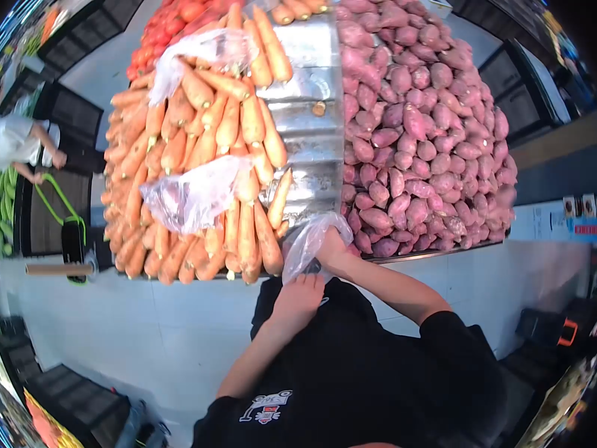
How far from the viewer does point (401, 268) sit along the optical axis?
2.116 metres

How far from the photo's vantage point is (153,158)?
447 mm

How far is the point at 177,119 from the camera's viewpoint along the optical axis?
38.8 cm

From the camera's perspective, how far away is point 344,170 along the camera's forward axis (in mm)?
530

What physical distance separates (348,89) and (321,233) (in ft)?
1.102

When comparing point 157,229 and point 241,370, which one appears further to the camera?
point 157,229

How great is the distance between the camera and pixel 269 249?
1.870 feet

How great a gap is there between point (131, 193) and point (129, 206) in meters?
0.036

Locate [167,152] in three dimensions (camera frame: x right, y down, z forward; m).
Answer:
(-0.289, -0.165, 0.434)

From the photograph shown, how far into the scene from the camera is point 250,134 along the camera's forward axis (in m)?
0.446

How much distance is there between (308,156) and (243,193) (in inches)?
7.47

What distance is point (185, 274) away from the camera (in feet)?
1.862

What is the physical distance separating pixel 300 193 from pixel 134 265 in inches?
21.89

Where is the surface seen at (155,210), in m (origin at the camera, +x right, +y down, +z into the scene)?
(-0.308, -0.032, 0.425)

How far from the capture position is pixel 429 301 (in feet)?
1.312

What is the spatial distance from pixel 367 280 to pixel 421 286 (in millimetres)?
125

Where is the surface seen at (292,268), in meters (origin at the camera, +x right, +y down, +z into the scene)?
(-0.012, 0.096, 0.489)

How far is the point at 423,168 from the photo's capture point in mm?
470

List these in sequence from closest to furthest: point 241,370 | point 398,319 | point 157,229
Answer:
point 241,370 → point 398,319 → point 157,229

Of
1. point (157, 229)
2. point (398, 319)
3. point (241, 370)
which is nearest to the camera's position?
point (241, 370)

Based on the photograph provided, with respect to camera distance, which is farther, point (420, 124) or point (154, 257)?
point (154, 257)

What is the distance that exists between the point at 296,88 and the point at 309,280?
43.9 centimetres
